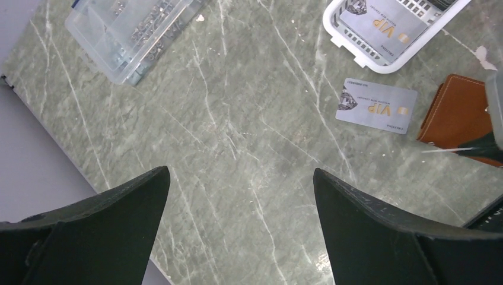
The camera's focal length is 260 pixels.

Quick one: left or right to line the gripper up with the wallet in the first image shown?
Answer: right
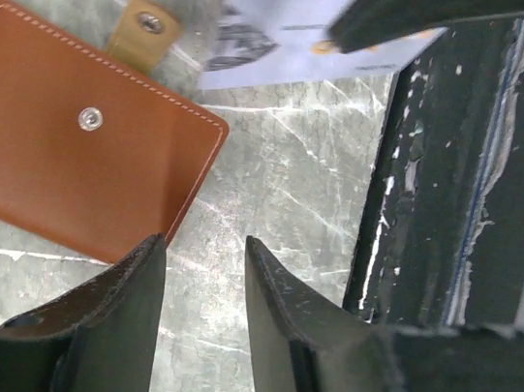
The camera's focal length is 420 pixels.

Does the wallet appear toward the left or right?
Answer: left
